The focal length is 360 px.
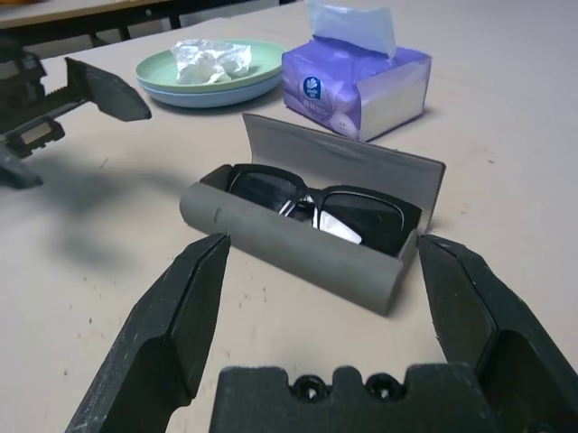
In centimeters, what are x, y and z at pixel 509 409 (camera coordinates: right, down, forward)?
(4.8, 4.2, 7.5)

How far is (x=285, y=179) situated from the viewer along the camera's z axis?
0.253m

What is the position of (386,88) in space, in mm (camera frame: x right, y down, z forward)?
(92, -114, 320)

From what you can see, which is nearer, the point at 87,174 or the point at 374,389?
the point at 374,389

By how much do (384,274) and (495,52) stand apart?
1.697 ft

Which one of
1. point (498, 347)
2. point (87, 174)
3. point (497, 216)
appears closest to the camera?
point (498, 347)

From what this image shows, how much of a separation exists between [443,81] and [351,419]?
1.576 feet

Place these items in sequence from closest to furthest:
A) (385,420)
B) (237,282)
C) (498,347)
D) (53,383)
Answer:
(385,420), (498,347), (53,383), (237,282)

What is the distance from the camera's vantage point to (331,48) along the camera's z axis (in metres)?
0.352

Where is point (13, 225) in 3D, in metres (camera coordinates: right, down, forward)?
(-0.196, 0.008, 0.255)

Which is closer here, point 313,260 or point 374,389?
point 374,389

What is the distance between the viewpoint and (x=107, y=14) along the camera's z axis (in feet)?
3.368

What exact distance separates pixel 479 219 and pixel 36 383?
0.909 feet

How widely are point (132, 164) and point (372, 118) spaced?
0.220 m

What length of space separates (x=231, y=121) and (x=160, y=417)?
334 mm

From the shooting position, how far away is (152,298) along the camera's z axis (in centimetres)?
8.6

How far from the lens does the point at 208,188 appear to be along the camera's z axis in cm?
24.3

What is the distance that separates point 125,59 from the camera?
55.9cm

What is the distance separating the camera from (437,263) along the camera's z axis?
4.19 inches

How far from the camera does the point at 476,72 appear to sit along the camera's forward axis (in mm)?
468

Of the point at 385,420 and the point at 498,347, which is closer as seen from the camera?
the point at 385,420

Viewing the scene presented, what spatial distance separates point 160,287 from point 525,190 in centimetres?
28.4

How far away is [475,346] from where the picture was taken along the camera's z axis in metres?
0.083
